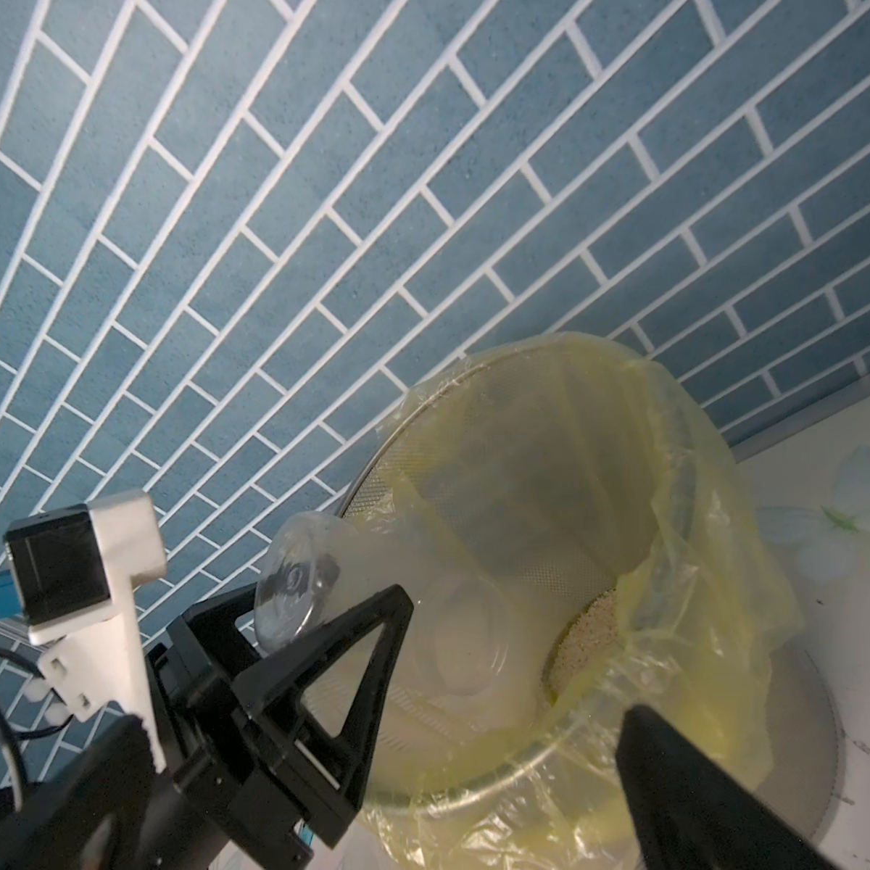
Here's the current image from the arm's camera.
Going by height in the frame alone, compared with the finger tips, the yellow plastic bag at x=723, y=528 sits higher.
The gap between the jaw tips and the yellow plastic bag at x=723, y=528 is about 14.1cm.
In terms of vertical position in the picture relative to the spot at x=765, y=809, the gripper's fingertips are further up.
